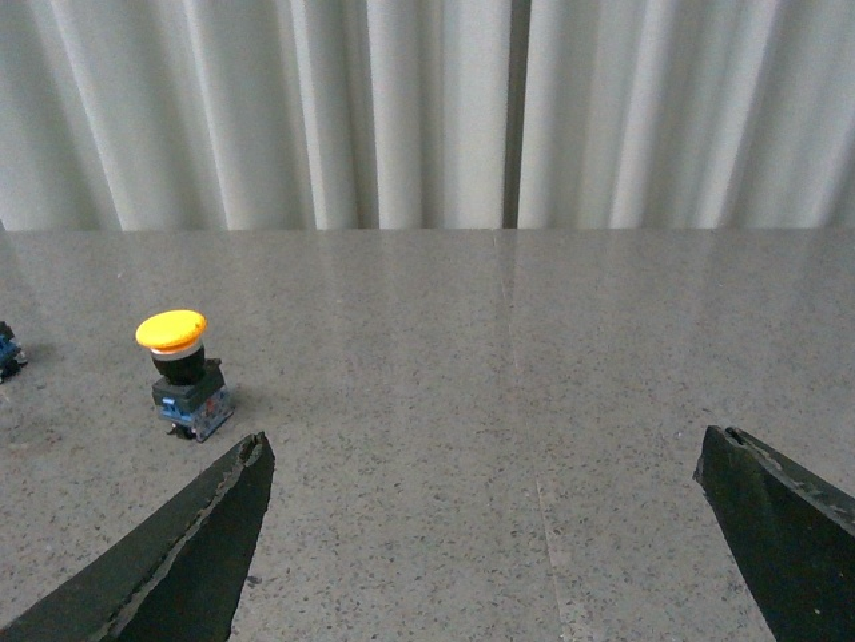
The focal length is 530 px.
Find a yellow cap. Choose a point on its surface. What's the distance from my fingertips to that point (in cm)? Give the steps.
Where the fingertips would meet: pixel (469, 446), depth ≈ 10.0 cm
Yellow cap: pixel (174, 331), depth ≈ 31.4 cm
Ahead = object depth - fingertip depth = 31.4 - 10.0 = 21.4 cm
Right of the fingertips ≈ -15.8 cm
Down from the fingertips ≈ -2.0 cm
Distance = √(ahead² + right² + down²) = √(21.4² + (-15.8)² + (-2.0)²) = 26.7 cm
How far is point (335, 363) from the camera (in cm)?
41.8
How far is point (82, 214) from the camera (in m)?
0.724
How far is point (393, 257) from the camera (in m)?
0.605
